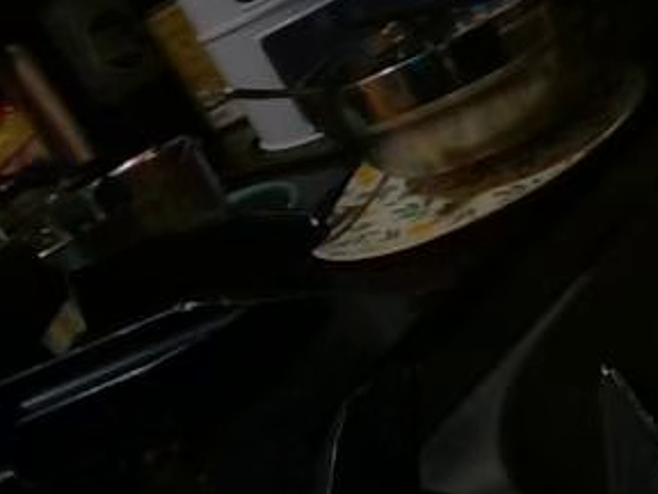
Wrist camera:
[request] distance camera pixel x=636, y=451
Give it in cm. No need to be exact.
[reply] around 9 centimeters
[request] How far from the camera would you say pixel x=645, y=481 is in cm? No need to be exact.
[reply] around 9 centimeters
[request] Tell me the distance between the camera and pixel x=538, y=140. Give it in cm. No need to be exact.
[reply] around 42 centimeters
